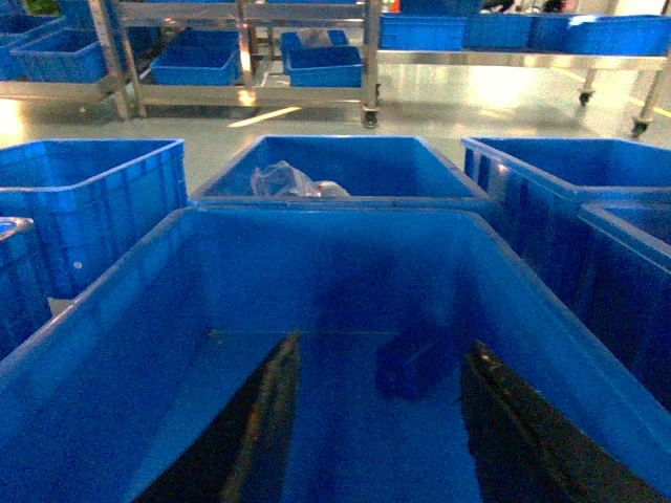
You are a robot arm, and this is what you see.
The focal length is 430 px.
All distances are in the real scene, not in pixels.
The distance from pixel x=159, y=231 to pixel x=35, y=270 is 6.1 in.
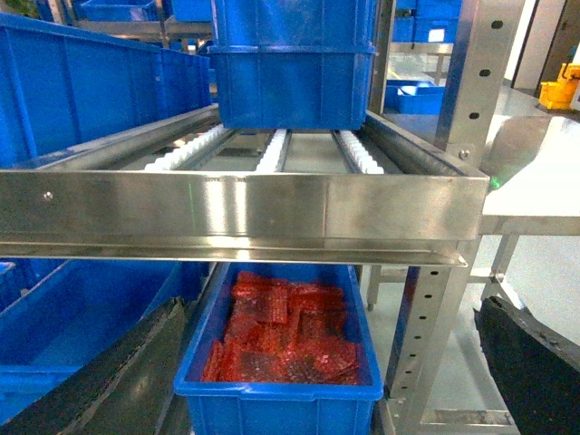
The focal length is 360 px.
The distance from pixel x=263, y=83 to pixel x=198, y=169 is 11.7 in.
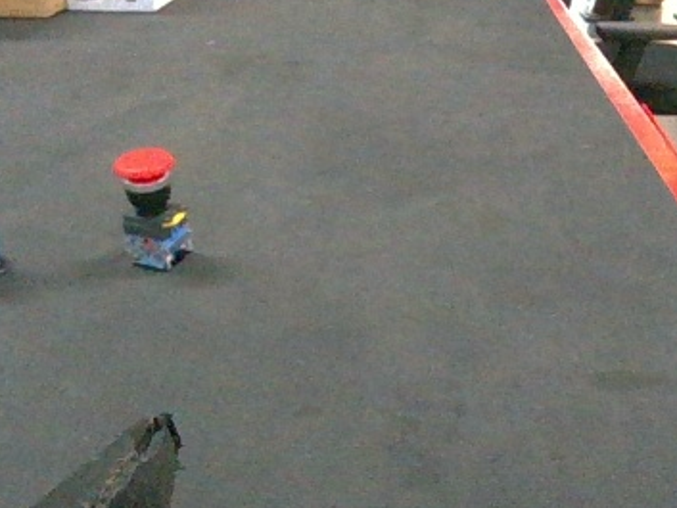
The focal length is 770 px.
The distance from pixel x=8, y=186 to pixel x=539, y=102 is 21.3 in.
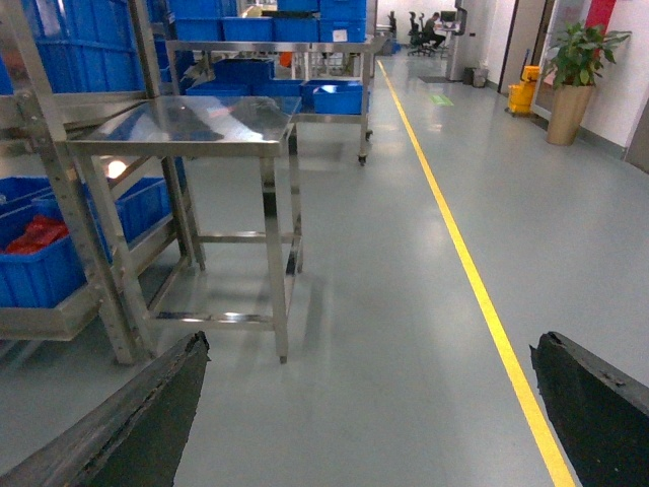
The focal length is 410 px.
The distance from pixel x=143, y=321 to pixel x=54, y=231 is 17.9 in.
